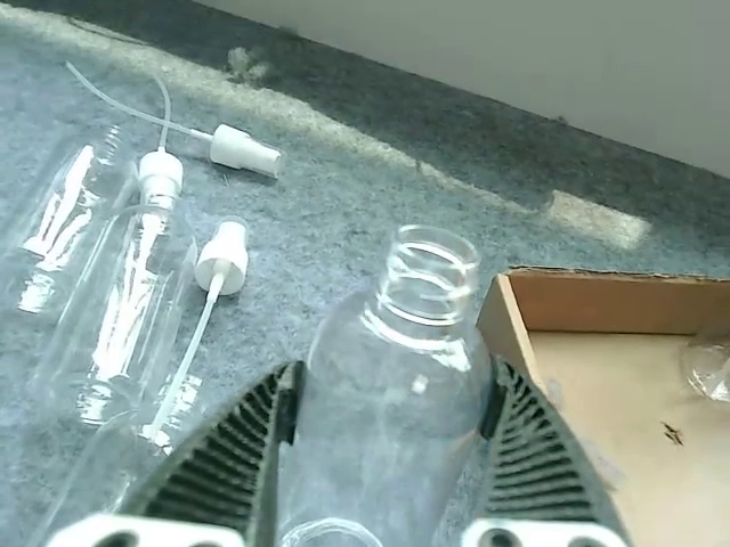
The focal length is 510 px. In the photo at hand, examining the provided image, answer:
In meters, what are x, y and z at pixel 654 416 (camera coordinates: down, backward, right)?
(0.066, -0.238, 0.127)

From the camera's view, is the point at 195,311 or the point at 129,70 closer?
the point at 195,311

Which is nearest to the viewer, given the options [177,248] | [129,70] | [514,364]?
[514,364]

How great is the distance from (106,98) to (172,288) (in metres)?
0.178

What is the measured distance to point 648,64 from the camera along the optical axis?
1.216 feet

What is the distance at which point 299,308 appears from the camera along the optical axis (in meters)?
0.250

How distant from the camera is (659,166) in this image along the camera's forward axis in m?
0.393

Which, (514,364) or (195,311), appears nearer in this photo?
(514,364)

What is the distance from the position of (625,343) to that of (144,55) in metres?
0.385

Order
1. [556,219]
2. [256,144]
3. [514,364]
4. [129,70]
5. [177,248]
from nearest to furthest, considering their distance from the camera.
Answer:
1. [514,364]
2. [177,248]
3. [256,144]
4. [556,219]
5. [129,70]

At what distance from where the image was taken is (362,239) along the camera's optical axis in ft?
0.951

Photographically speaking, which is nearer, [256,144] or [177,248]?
[177,248]

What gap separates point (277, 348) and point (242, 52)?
244 millimetres

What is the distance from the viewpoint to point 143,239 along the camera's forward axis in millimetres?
265

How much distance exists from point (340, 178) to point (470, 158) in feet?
0.323

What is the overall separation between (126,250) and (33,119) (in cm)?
13.5

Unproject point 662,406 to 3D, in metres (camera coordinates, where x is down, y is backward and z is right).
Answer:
(0.062, -0.243, 0.133)

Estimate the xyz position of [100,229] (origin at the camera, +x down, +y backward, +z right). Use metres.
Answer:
(-0.023, -0.265, -0.142)

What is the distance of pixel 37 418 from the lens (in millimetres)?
195

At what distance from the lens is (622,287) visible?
245 mm

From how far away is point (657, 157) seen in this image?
15.82 inches

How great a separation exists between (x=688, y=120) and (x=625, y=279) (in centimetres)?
21.7

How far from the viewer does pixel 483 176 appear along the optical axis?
35.1 centimetres
